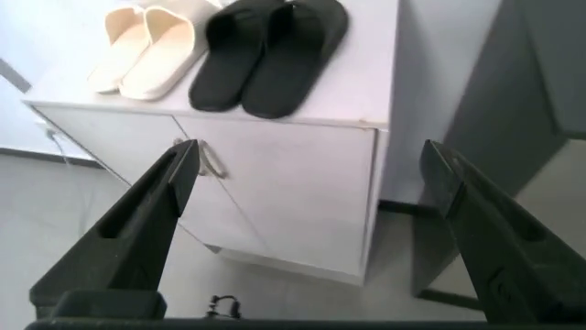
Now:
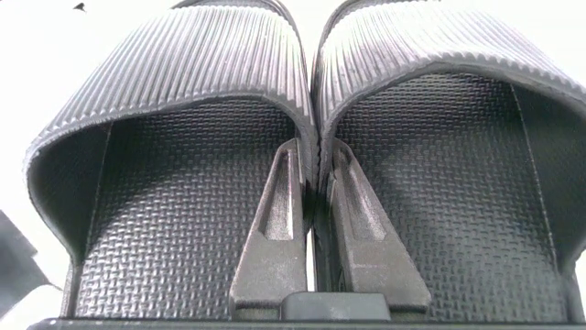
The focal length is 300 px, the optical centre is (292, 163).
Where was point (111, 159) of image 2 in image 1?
out of view
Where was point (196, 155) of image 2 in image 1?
out of view
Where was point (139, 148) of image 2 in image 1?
out of view
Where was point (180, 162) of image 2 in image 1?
out of view
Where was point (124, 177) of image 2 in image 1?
out of view
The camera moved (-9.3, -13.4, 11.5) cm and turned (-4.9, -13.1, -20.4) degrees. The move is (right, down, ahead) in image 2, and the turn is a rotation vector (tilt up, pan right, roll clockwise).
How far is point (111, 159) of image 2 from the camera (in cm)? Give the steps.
Same point in image 1: out of view, so can't triangulate
Depth ≈ 12.8 cm
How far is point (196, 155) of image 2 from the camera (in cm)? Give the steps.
Same point in image 1: out of view, so can't triangulate
Depth ≈ 13.4 cm
